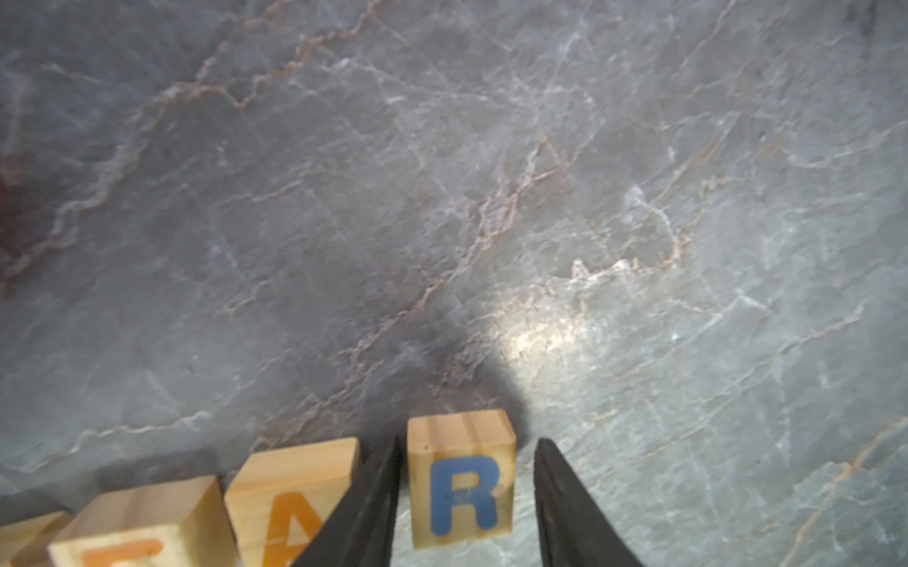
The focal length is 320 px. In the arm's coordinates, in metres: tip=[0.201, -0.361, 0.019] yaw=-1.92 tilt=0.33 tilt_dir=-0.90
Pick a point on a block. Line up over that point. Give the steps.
Block: at (461, 447)
Going straight down, the gripper lands at: (455, 459)
Error right in the image ≈ 0.000 m
Error up in the image ≈ 0.012 m
Image right, in the arm's axes = (cos(yaw), sin(yaw)) = (cos(-1.92), sin(-1.92)) = (-0.342, -0.940)
Image up, in the arm's axes = (-sin(yaw), cos(yaw)) = (0.940, -0.342)
Move = error right * image right + error up * image up = 0.000 * (-0.342, -0.940) + 0.012 * (0.940, -0.342) = (0.011, -0.004) m
Target = tip + move = (0.201, -0.361) + (0.011, -0.004) = (0.212, -0.365) m
Distance to move = sqrt(0.011^2 + (-0.004)^2) = 0.012 m
Already lined up (within 0.02 m)? 0.012 < 0.02, so yes
